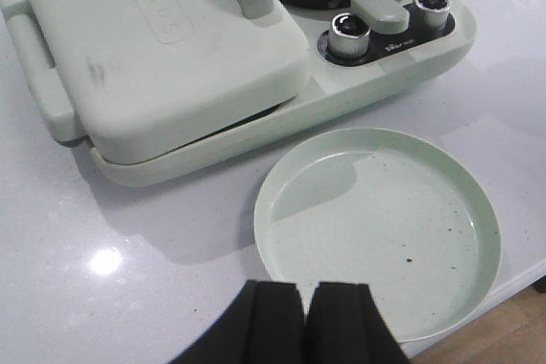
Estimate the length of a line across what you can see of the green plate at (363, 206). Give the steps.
Physical size ≈ 18.4 cm
Opposite edges: (263, 184), (496, 273)
Size in the image = √((496 − 263)² + (273 − 184)²) = 249 px
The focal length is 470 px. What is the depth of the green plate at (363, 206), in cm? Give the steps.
Depth = focal length × physical size ÷ size in the image = 470 × 18.4 ÷ 249 = 34.7 cm
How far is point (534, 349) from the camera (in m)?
1.117
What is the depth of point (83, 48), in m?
0.324
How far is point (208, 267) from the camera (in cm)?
34.8
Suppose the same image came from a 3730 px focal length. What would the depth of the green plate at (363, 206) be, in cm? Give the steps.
Depth = focal length × physical size ÷ size in the image = 3730 × 18.4 ÷ 249 = 275.6 cm
